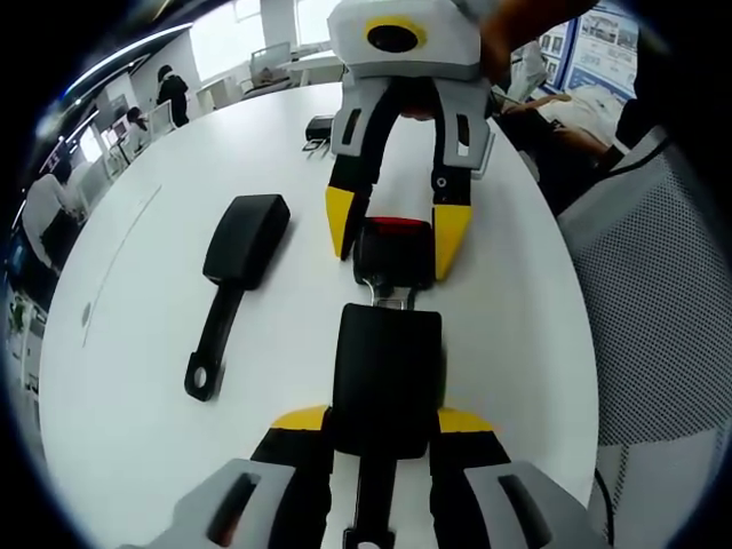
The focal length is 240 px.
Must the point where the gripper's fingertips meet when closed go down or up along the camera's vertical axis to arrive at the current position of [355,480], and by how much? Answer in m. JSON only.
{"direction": "down", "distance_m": 0.042}

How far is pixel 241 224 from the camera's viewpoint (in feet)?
0.498

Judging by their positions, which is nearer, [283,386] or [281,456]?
[281,456]

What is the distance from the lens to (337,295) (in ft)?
0.510

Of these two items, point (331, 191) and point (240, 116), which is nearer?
point (331, 191)

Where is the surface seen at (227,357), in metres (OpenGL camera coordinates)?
(-0.100, -0.042, -0.135)

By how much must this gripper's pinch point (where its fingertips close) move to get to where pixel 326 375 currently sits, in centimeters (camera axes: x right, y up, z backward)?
(-3.3, 1.2, -1.6)

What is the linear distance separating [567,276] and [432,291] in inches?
5.07

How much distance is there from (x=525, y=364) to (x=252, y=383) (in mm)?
173

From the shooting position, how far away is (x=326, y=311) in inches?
5.91

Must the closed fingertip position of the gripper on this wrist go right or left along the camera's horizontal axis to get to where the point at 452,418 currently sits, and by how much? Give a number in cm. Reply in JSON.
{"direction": "right", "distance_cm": 2.8}

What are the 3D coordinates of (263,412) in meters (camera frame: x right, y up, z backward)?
(-0.068, -0.070, -0.120)

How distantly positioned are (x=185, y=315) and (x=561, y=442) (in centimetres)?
29.1

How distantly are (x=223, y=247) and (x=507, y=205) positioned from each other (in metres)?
0.247

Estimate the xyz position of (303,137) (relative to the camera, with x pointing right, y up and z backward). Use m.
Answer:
(-0.101, 0.214, -0.269)

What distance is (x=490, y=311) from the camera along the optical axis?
14.8cm

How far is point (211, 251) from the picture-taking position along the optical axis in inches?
5.77

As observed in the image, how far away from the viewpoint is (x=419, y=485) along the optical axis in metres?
0.100

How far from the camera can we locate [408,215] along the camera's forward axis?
0.619ft

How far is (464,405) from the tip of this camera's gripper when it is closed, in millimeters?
47

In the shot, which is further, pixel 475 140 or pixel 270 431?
pixel 475 140

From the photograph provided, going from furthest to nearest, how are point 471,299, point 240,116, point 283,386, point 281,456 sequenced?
point 240,116, point 471,299, point 283,386, point 281,456

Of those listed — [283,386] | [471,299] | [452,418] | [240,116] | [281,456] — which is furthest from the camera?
[240,116]

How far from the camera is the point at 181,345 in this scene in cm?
13.7

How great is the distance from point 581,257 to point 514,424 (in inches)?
7.19

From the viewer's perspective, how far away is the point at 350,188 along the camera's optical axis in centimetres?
14.2

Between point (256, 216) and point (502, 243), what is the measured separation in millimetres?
192
